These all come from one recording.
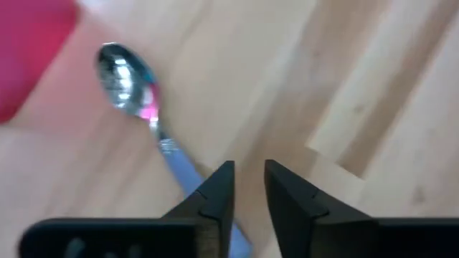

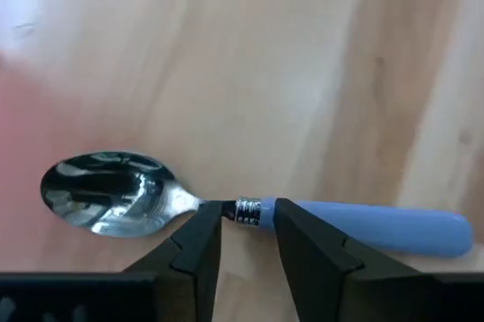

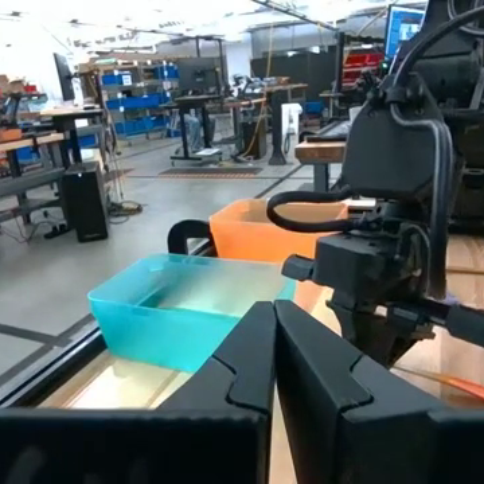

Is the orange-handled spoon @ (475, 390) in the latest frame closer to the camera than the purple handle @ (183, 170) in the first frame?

no

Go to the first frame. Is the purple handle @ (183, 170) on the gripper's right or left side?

left

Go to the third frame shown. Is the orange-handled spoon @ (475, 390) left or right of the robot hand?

right

